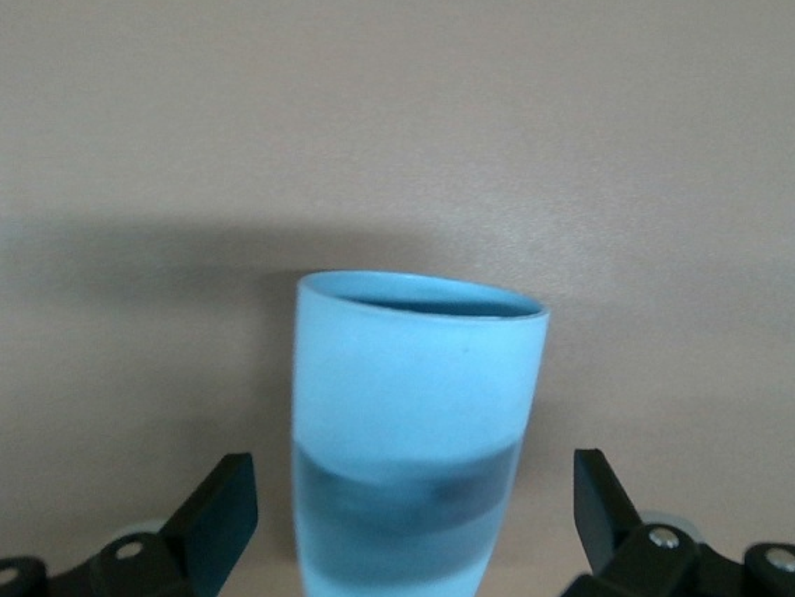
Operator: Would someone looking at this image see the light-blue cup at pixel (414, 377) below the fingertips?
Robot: no
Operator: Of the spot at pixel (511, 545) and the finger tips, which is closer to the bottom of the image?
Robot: the spot at pixel (511, 545)
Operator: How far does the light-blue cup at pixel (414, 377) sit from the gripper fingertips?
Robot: 0.043 metres
